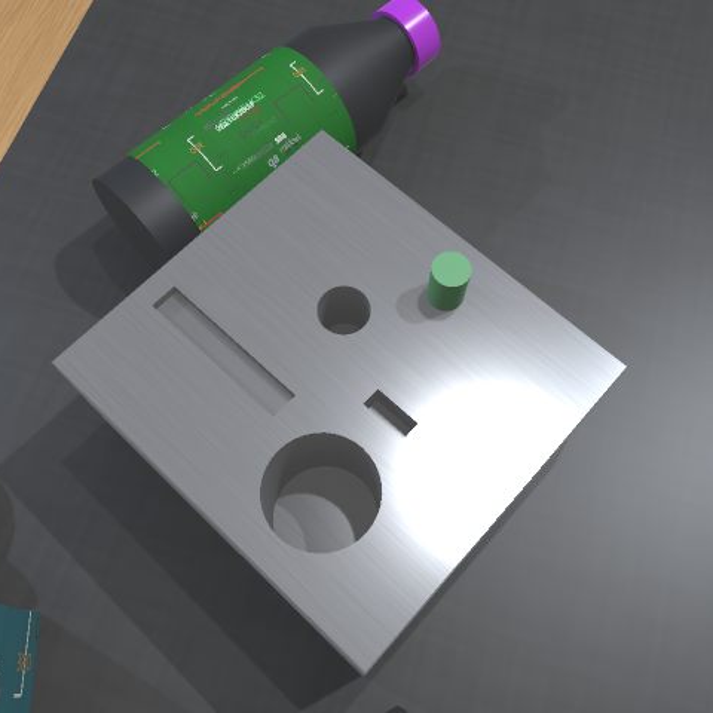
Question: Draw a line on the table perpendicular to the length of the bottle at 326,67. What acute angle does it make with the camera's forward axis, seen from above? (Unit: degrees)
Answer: 44

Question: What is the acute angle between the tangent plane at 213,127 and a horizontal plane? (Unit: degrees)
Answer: 3

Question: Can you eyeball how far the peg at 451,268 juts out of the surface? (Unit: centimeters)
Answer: 1.7

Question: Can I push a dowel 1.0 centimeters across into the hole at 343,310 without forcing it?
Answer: Yes

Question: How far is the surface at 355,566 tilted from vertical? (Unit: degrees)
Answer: 90

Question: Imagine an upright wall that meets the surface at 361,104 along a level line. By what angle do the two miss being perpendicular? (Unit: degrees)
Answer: 57

